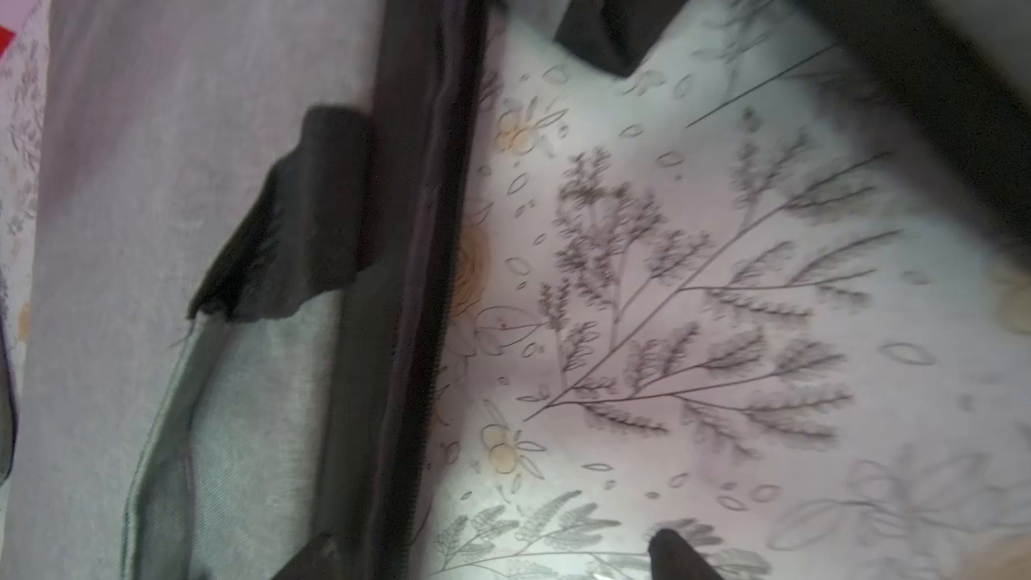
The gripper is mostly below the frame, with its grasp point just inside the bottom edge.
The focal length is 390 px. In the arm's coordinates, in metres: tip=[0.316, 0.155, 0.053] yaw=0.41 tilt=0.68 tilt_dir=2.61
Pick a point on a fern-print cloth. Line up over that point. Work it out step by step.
Fern-print cloth: pixel (746, 357)
Going straight down, the gripper lands at: (547, 507)
Error right in the image ≈ 0.059 m
Error up in the image ≈ 0.048 m
Image right, in the arm's axes = (cos(yaw), sin(yaw)) = (cos(0.41), sin(0.41)) = (0.917, 0.399)
Image up, in the arm's axes = (-sin(yaw), cos(yaw)) = (-0.399, 0.917)
Move = error right * image right + error up * image up = 0.059 * (0.917, 0.399) + 0.048 * (-0.399, 0.917) = (0.035, 0.068) m
New position = tip + move = (0.316, 0.155) + (0.035, 0.068) = (0.351, 0.223) m
Distance to move = sqrt(0.035^2 + 0.068^2) = 0.076 m
Lined up already (within 0.02 m)? 0.076 >= 0.02, so no
